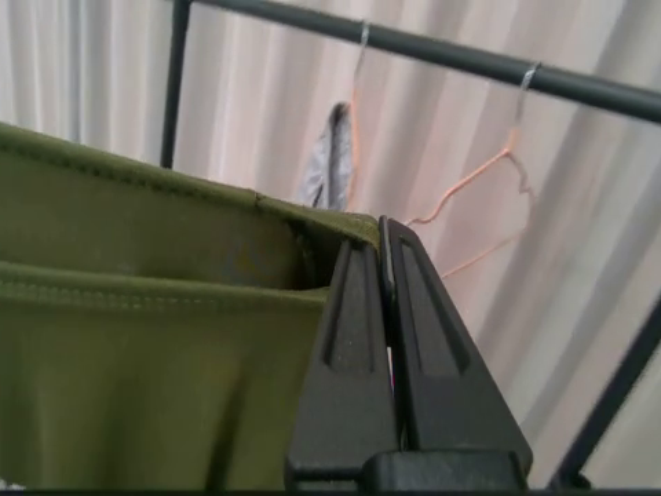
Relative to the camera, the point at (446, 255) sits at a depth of 114.0 cm.
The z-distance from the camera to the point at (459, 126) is 105.9 cm.
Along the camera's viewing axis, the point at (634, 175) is 89.7 cm out.
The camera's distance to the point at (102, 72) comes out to 159.3 cm.
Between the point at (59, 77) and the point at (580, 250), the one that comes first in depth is the point at (580, 250).
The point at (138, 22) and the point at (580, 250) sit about 147.9 cm from each other.
